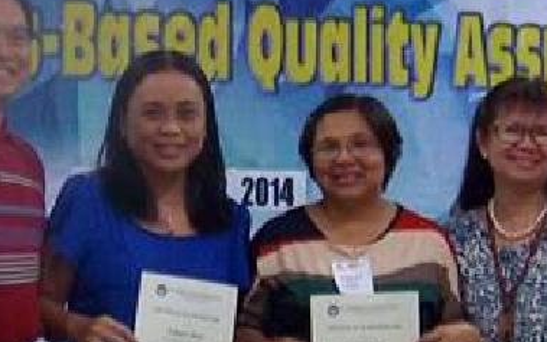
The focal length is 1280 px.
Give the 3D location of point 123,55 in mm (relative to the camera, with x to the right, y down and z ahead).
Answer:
(-426, -328, 3665)

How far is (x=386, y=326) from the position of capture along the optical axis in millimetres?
3110

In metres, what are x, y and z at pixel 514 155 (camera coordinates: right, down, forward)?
(0.60, -0.04, 3.15)

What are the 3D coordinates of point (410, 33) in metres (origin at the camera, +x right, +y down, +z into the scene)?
(0.41, -0.41, 3.76)

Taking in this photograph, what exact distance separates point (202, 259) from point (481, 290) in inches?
27.1

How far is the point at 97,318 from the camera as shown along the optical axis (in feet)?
10.3

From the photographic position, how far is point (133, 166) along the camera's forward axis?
323cm

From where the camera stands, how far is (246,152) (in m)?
3.70

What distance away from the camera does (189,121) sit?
3.23 m

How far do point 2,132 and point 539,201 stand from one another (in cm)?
139

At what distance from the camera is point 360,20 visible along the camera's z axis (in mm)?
3738

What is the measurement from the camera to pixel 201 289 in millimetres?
3126

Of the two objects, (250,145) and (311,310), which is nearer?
(311,310)

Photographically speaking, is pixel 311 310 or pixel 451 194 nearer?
pixel 311 310

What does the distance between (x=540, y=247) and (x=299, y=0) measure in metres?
1.11

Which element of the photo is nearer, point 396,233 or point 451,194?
point 396,233

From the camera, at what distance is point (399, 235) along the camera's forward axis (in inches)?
124

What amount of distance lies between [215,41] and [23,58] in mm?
572

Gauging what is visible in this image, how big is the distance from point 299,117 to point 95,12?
0.65m

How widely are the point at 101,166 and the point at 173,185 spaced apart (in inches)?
8.2

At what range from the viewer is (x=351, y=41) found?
12.3 ft
